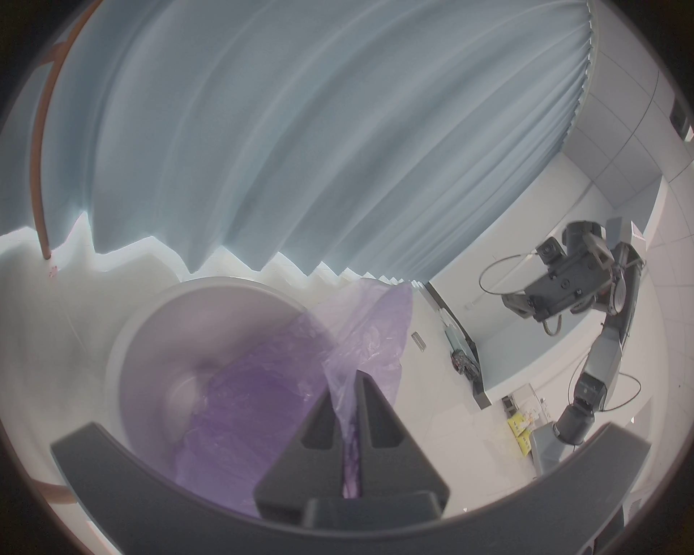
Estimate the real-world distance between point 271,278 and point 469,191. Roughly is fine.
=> 1015 millimeters
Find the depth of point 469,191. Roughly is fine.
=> 814 millimeters
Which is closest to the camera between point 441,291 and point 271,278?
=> point 271,278
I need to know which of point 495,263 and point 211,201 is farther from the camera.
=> point 495,263
